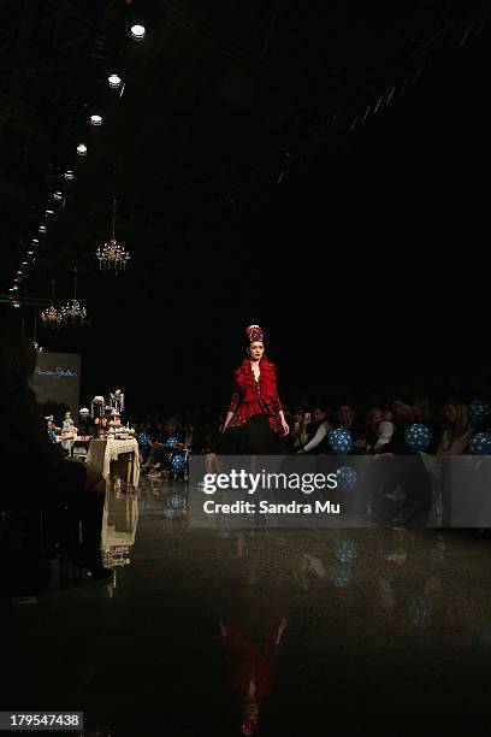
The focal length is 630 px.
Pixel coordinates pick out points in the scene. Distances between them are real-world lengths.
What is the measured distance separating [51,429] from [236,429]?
2427 mm

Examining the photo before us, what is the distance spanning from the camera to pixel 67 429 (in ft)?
22.3

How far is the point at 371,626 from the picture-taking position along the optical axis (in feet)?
7.30

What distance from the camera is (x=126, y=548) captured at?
3807mm

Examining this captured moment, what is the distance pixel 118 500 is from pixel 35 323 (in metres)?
10.4

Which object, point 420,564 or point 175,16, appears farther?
point 175,16

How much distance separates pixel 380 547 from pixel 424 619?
1.56 meters

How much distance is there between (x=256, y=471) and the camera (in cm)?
461

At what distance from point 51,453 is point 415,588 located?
5.63ft

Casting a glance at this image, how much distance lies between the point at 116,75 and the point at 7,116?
2.95 m

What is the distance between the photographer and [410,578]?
3000 mm

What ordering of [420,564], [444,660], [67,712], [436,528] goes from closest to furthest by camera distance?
[67,712], [444,660], [420,564], [436,528]

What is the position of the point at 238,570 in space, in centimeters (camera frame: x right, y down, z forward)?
(-3, 103, 318)

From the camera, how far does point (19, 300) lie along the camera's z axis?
15.0 m

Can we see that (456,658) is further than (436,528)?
No

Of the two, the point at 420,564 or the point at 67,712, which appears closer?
the point at 67,712

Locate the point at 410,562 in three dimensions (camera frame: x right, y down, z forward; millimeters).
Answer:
(895, 1051, 3385)

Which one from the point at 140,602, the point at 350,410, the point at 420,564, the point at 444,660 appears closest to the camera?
the point at 444,660

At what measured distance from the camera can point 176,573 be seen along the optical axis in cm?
309

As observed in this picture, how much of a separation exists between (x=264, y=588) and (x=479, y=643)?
1.02 metres

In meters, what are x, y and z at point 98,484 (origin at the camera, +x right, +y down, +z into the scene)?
(-0.72, 0.56, 3.04)

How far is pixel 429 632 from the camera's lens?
7.09ft

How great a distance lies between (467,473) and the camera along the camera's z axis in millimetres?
4324
